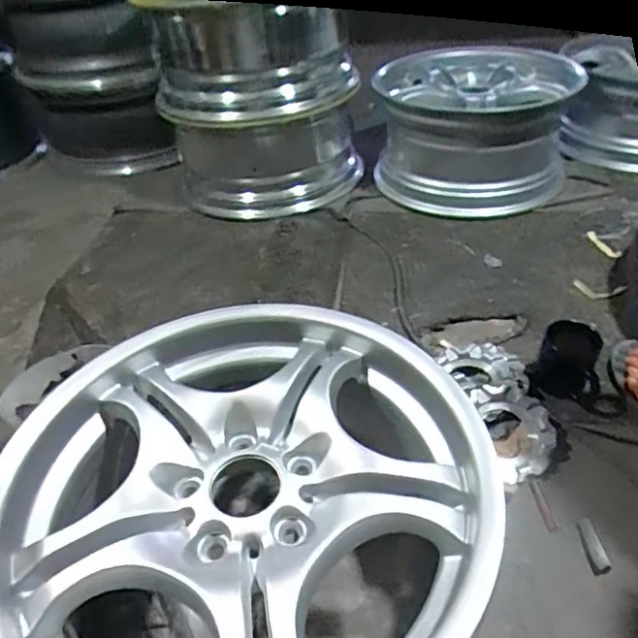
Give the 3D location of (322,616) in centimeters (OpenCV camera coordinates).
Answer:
(0.4, 32.6, 61.4)

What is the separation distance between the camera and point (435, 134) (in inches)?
50.37

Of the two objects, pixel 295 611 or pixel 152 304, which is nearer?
pixel 295 611

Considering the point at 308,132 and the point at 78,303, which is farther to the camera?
the point at 308,132

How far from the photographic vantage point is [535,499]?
0.701 metres

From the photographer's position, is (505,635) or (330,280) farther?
(330,280)

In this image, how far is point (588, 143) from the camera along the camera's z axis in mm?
1282

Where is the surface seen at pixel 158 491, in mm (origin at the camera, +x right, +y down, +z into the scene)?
(-148, 159, 517)

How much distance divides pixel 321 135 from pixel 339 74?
141mm

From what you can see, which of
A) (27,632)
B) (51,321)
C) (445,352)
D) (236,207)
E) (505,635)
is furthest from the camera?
(236,207)

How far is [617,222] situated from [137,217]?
110.3 centimetres

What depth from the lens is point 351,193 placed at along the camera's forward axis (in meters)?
1.427

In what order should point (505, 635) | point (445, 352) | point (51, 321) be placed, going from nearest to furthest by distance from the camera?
point (505, 635) → point (445, 352) → point (51, 321)

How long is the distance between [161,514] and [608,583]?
0.490 m

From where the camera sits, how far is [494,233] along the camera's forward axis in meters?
1.235

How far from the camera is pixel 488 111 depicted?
3.979ft

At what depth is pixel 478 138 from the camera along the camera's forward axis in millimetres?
1288

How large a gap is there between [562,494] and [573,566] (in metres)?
0.095

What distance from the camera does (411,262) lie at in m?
1.140

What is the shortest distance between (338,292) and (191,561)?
2.307 ft

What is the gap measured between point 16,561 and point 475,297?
82.6cm

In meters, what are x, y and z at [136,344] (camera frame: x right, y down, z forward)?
(-0.207, 0.029, 0.635)

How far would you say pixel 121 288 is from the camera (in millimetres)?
1136
